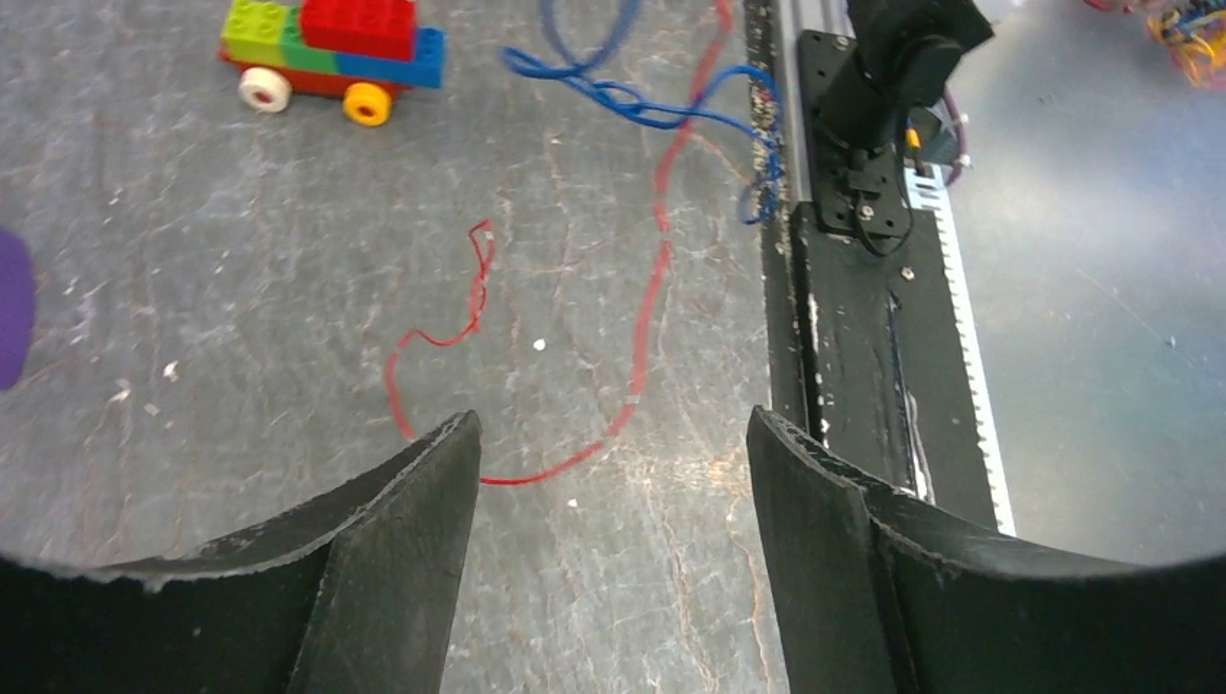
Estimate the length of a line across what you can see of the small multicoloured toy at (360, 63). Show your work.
True size ≈ 13.3 cm
Opposite edges: (233, 63), (444, 63)
Size in the image = 444 - 233 = 211 px
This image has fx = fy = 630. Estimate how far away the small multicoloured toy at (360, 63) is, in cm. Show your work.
Distance from the camera = focal length · true size / size in the image = 630 · 13.3 / 211 = 39.7 cm
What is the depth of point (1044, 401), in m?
0.439
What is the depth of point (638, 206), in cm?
44.0
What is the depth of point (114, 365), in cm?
33.6
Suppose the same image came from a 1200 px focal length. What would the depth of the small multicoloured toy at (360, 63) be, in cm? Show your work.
Distance from the camera = focal length · true size / size in the image = 1200 · 13.3 / 211 = 75.6 cm
